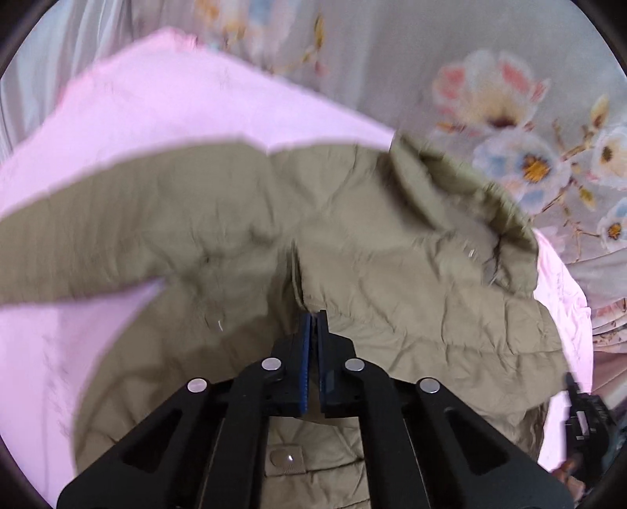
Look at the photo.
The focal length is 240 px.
At what distance from the camera does the pink sheet at 137,113 appear, in meters? Format: JSON Answer: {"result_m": 0.191}
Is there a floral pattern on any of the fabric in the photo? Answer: Yes, there is.
is the spot at pixel 218,203 nearer to camera compared to the spot at pixel 424,269
Format: JSON Answer: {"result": true}
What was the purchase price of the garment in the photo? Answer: The purchase price of the garment cannot be determined from the photo.
Tell me how far into the scene the olive-tan quilted jacket at 392,266 sits, measured from the camera. Measure in meters. Format: JSON Answer: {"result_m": 0.209}
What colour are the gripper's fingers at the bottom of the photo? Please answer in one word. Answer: Black
